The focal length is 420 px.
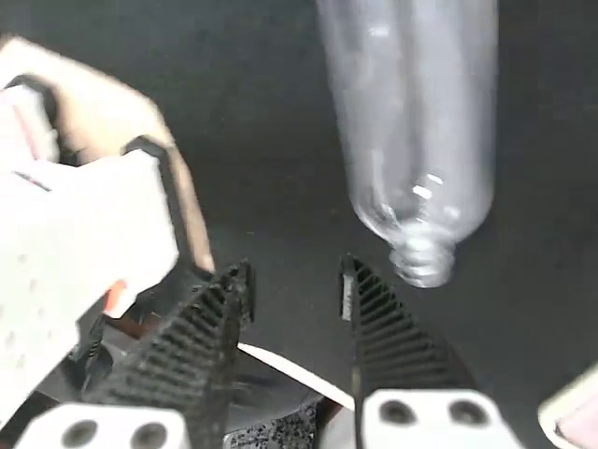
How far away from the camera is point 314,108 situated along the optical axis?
0.159 m

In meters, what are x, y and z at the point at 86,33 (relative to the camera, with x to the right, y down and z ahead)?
(-0.081, -0.073, 0.166)

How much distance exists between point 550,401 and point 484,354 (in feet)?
0.111

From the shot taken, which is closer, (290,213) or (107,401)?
(107,401)

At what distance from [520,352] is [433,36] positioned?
136 mm

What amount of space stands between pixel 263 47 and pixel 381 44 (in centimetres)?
4.3

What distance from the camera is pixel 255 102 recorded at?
16.4 cm

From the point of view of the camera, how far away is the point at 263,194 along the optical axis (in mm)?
180

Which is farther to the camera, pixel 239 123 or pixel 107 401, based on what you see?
pixel 239 123

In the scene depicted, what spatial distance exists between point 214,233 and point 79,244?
0.203ft

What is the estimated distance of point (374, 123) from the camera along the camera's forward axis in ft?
0.493

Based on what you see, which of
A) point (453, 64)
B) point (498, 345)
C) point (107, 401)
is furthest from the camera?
point (498, 345)

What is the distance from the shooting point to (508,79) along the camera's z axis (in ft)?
0.460

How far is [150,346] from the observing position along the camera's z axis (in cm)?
9.6

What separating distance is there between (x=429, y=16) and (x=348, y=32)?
26 millimetres

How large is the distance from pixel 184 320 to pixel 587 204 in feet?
0.467

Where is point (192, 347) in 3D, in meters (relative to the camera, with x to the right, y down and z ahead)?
(-0.023, 0.029, 0.097)

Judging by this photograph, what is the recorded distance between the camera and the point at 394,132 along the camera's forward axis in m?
0.148

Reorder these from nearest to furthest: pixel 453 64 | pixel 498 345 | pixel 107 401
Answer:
pixel 107 401 → pixel 453 64 → pixel 498 345

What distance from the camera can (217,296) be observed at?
0.377 ft

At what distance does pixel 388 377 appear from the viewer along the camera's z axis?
0.088 m

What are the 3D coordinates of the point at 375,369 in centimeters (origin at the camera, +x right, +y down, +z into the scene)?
(1.7, 3.2, 9.0)

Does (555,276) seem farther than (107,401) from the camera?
Yes
